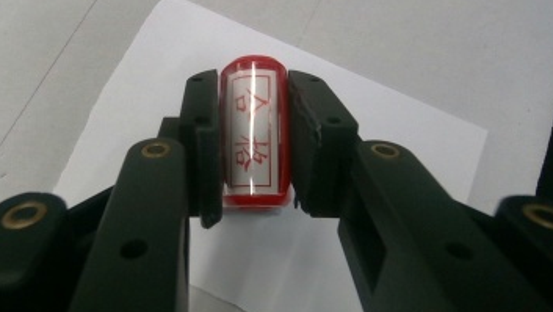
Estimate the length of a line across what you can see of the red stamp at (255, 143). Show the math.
Real size ≈ 4.8 cm
Endpoints: (252, 55), (258, 207)
Apparent size = √((258 - 252)² + (207 - 55)²) = 152 px
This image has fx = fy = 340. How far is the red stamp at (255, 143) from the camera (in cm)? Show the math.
Depth = focal length · real size / apparent size = 340 · 4.8 / 152 = 10.7 cm
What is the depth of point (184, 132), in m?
0.09
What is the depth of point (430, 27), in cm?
14.8
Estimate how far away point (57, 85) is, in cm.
14.2
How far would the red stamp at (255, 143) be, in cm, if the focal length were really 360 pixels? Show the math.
Depth = focal length · real size / apparent size = 360 · 4.8 / 152 = 11.4 cm
